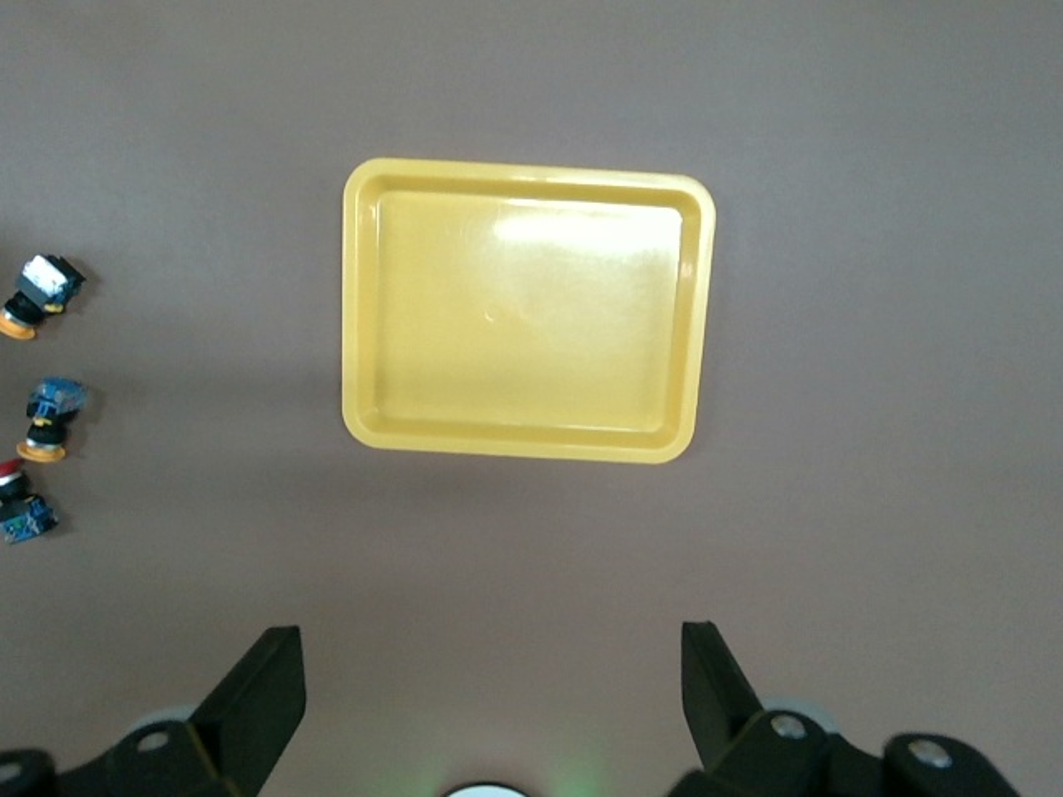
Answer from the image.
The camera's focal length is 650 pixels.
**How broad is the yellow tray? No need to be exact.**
332 mm

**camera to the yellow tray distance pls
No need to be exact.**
614 mm

